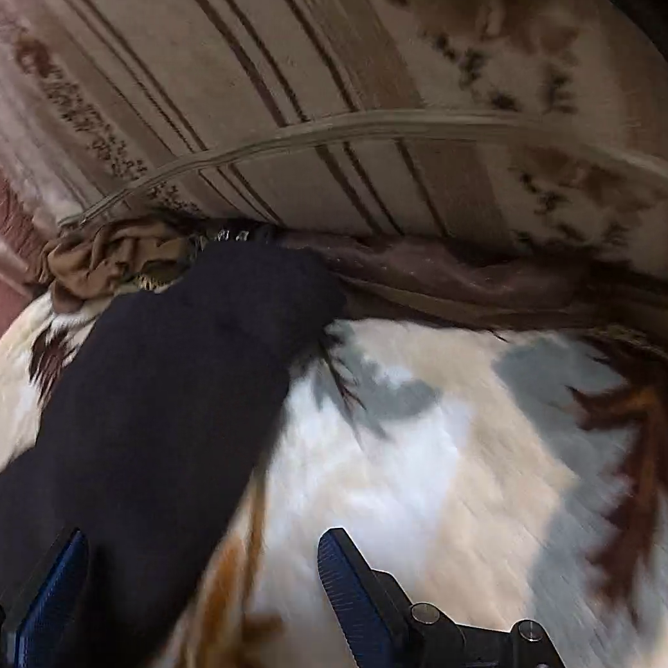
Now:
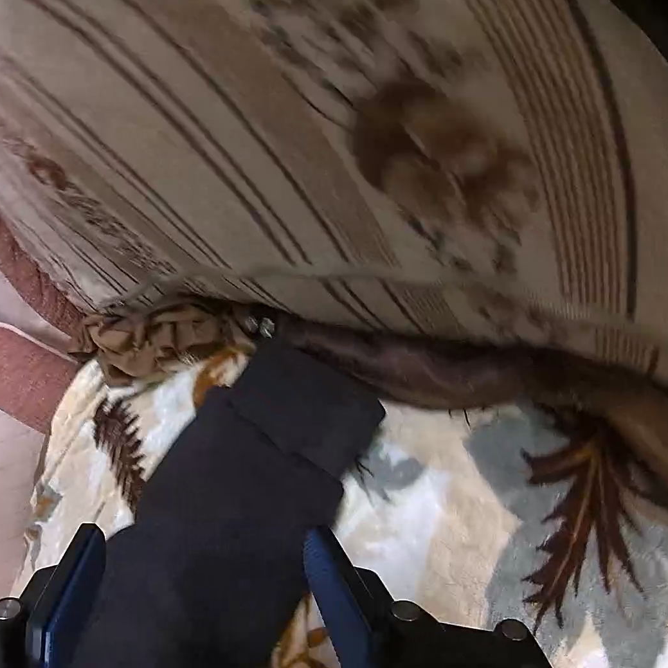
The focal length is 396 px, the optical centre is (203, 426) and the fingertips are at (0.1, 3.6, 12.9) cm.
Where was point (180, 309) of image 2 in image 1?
[145, 222]
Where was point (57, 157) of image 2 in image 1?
[44, 34]
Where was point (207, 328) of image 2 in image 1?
[172, 247]
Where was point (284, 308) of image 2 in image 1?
[270, 216]
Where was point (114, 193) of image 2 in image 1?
[95, 69]
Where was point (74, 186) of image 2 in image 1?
[55, 69]
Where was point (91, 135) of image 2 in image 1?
out of view
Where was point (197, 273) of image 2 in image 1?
[169, 172]
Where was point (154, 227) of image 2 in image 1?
[130, 108]
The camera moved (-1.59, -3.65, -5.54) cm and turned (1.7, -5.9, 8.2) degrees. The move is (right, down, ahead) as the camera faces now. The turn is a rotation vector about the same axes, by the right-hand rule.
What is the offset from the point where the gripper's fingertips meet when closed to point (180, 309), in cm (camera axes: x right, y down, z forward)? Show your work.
Match in image 1: (145, 222)
Lens distortion: too large to triangulate
Depth by eye ~ 33.5 cm
Right of the camera ~ -2.0 cm
Down from the camera ~ -10.2 cm
From the fingertips = (right, down, depth) - fingertips = (-2.0, -10.2, 33.5) - (0.1, 3.6, 12.9) = (-2.1, -13.8, 20.6) cm
Between the fingers? no
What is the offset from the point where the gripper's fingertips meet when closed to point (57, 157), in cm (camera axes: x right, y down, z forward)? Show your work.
Match in image 1: (44, 34)
Lens distortion: too large to triangulate
Depth by eye ~ 21.6 cm
Right of the camera ~ -10.2 cm
Down from the camera ~ -18.8 cm
From the fingertips = (right, down, depth) - fingertips = (-10.2, -18.8, 21.6) - (0.1, 3.6, 12.9) = (-10.3, -22.4, 8.7) cm
Between the fingers? no
